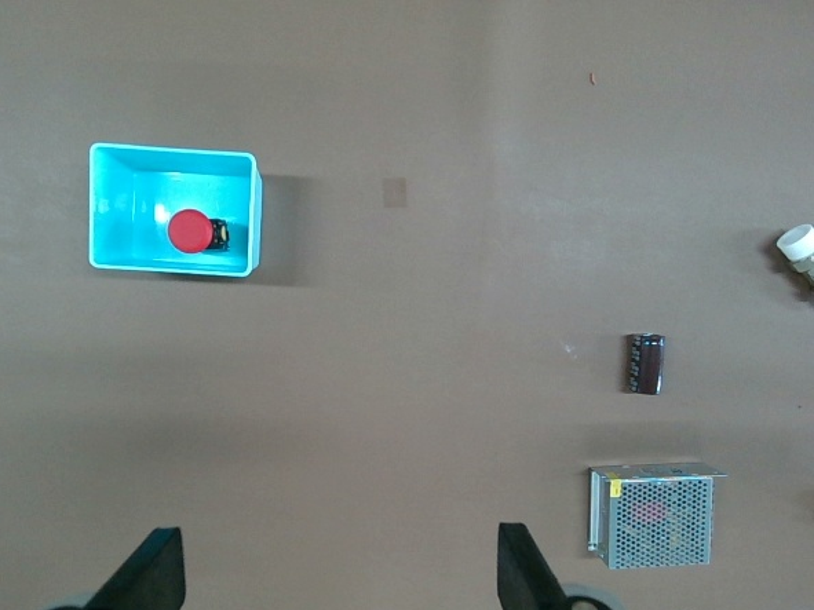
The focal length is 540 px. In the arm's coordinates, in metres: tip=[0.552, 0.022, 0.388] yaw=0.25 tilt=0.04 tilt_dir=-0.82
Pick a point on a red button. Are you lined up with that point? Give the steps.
Red button: pixel (190, 230)
Going straight down, the gripper lands at: (361, 350)
Offset right in the picture ~ -0.144 m
Offset up in the picture ~ 0.120 m
Picture right, in the arm's axes = (cos(yaw), sin(yaw)) = (cos(0.25), sin(0.25)) = (0.969, 0.247)
Picture up, in the arm's axes = (-sin(yaw), cos(yaw)) = (-0.247, 0.969)
Move = offset right * picture right + offset up * picture up = -0.144 * (0.969, 0.247) + 0.120 * (-0.247, 0.969) = (-0.169, 0.081) m
New position = tip + move = (0.552, 0.022) + (-0.169, 0.081) = (0.383, 0.103) m
Distance to move = sqrt((-0.169)**2 + 0.081**2) = 0.187 m
Lined up (within 0.02 m)? 0.187 >= 0.02, so no
